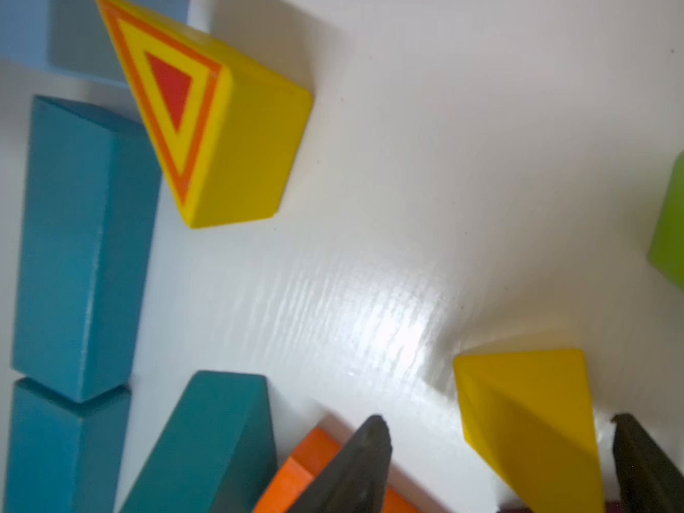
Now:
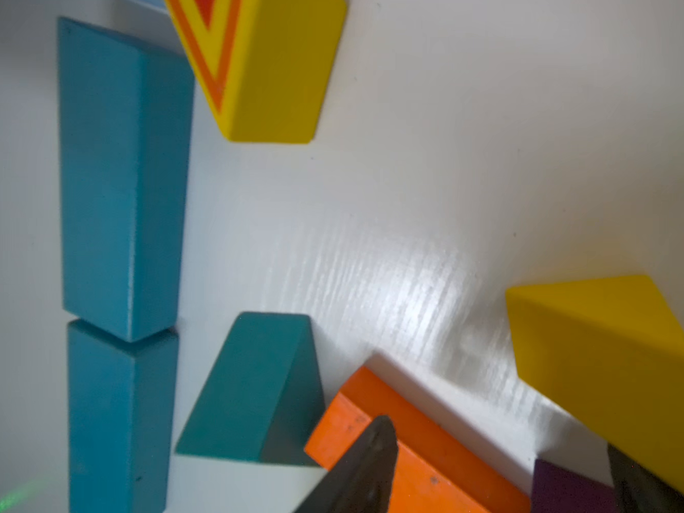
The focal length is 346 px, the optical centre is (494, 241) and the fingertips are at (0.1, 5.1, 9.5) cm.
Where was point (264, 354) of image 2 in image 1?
[217, 414]
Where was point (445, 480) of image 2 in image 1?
out of view
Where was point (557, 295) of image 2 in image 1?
[498, 366]
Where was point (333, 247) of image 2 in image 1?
[292, 311]
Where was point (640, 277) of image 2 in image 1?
[574, 351]
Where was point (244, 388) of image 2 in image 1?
[194, 453]
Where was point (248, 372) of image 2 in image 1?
[199, 435]
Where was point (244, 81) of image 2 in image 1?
[208, 180]
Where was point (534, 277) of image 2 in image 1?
[480, 345]
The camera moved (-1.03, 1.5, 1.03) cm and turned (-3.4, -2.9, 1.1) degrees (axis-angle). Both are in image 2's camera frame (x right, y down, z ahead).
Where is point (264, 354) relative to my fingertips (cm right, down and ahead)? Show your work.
In image 1: (217, 414)
Lens distortion: small, but non-square pixels can throw off triangulation
Estimated depth ~ 11.3 cm
Right of the camera ~ -7.5 cm
Down from the camera ~ 3.5 cm
Offset = (right, down, depth) - fingertips = (-7.5, 3.5, 11.3) - (0.1, 5.1, 9.5) = (-7.6, -1.6, 1.8) cm
Would closing now pinch that exact spot? no
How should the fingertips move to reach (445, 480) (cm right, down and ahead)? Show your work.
In image 1: out of view, so can't triangulate
Estimated depth ~ 10.7 cm
Right of the camera ~ -1.5 cm
Down from the camera ~ 6.9 cm
Offset = (right, down, depth) - fingertips = (-1.5, 6.9, 10.7) - (0.1, 5.1, 9.5) = (-1.6, 1.8, 1.2) cm
Would closing now pinch that exact spot? no
